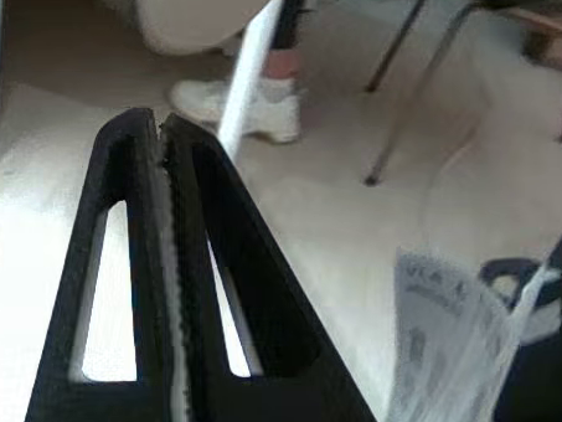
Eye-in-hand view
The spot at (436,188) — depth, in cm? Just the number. 182
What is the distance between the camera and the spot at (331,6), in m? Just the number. 2.32
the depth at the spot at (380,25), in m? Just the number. 2.32
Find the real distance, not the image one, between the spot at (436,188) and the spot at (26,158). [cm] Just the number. 86
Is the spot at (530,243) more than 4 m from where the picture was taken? no
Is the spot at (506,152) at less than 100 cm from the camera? no
